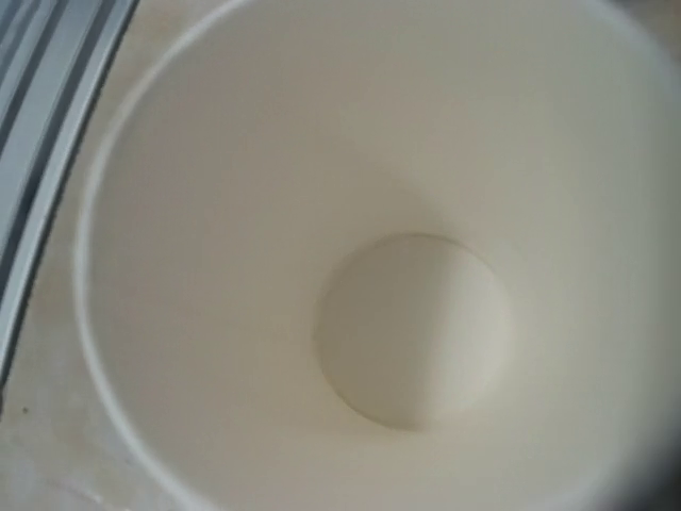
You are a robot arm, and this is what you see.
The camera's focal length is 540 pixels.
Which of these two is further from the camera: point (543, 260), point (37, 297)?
Point (37, 297)
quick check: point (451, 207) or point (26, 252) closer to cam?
Point (451, 207)
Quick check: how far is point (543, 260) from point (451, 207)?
0.033 metres
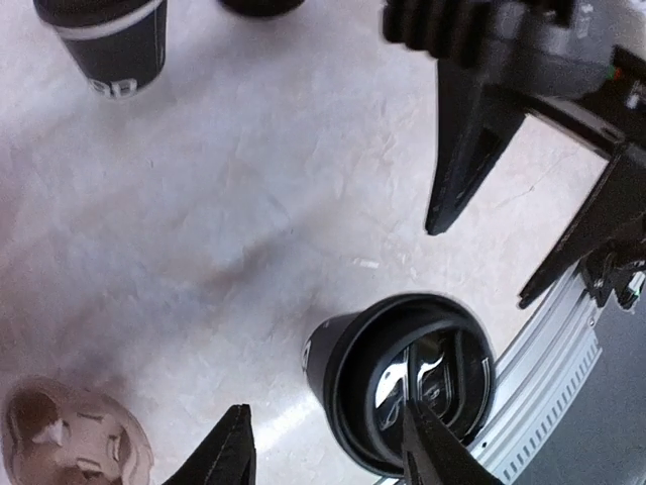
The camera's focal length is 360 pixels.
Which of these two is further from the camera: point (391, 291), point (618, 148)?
Point (391, 291)
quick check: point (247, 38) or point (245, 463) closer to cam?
Point (245, 463)
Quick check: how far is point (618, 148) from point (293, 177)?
0.215 metres
